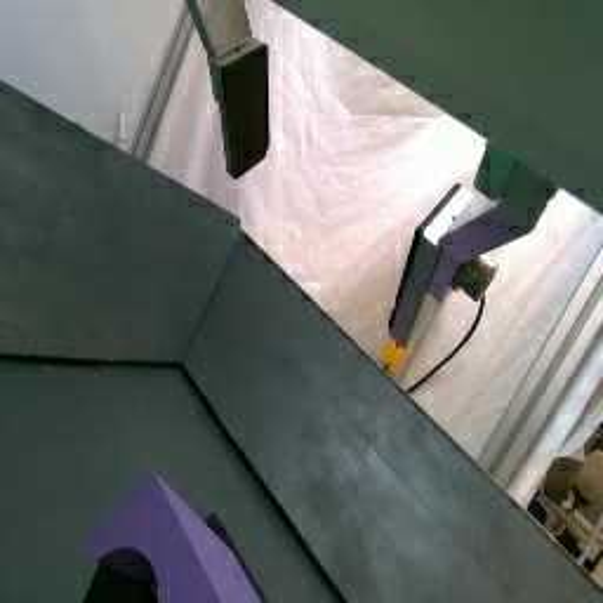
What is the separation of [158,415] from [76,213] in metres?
0.196

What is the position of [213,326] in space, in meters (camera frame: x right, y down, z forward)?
(-0.122, 0.025, 0.551)

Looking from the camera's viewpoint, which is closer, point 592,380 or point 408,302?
point 408,302

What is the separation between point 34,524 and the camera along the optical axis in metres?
0.258

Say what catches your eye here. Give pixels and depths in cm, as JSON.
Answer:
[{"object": "white backdrop", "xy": [356, 166], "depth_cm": 67.7}]

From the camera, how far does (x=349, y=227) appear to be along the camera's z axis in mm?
664

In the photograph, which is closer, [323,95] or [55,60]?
[323,95]

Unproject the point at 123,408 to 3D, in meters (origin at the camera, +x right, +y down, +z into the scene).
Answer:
(-0.185, 0.085, 0.397)

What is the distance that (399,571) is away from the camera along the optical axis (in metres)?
0.385

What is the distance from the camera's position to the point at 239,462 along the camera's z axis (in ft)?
1.476

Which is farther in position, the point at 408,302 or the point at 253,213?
the point at 253,213

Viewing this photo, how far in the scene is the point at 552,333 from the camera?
49.0 cm

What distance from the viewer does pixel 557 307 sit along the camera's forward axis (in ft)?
1.644

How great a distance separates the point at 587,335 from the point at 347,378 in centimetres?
30.7

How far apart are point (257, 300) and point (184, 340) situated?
0.120 metres

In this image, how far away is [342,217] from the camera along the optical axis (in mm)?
673

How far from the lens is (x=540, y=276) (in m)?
0.517

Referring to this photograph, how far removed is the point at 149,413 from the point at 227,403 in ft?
0.336
